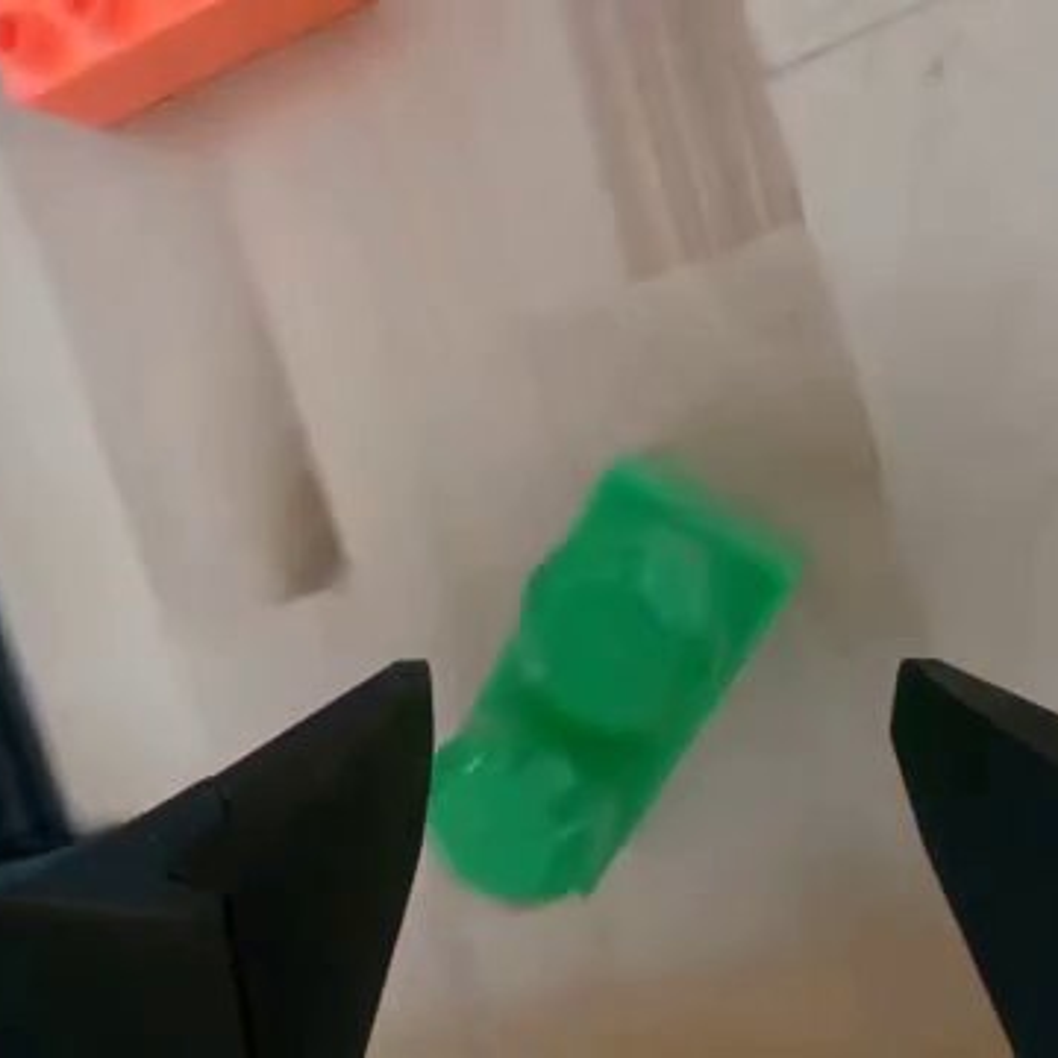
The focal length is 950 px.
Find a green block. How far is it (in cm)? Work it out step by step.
Position in the image: (612, 683)
Edges: (465, 883), (713, 504)
Size in pixels = √((713 - 465)² + (883 - 504)²) = 453 px
True size ≈ 6.3 cm
Distance = focal length · true size / size in pixels = 950 · 6.3 / 453 = 13.2 cm
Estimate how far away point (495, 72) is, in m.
0.150
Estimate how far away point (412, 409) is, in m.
0.166
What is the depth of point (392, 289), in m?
0.163
